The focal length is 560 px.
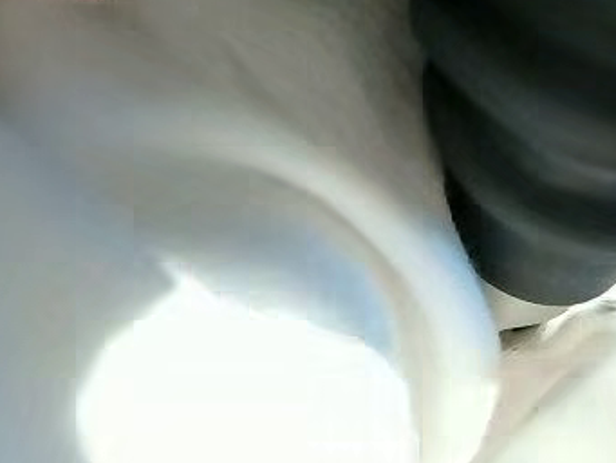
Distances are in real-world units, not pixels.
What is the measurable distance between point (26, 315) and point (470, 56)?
0.056 meters

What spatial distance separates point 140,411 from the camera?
63mm

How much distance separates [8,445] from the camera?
5.7cm

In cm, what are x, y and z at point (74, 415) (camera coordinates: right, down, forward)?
(-2.5, 2.0, 6.0)

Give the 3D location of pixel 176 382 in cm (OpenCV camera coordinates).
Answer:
(-1.5, 1.8, 6.5)

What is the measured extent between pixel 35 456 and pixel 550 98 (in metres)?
0.068

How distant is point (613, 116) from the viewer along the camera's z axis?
6.7cm

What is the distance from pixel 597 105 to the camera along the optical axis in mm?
67

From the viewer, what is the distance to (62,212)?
0.066m

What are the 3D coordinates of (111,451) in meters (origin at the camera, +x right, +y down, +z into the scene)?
(-0.022, 0.024, 0.061)

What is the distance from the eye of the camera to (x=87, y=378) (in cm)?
6.1

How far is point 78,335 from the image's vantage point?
62 millimetres

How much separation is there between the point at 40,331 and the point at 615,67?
2.86 inches

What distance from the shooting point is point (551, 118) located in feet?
0.219

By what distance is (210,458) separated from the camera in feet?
0.213
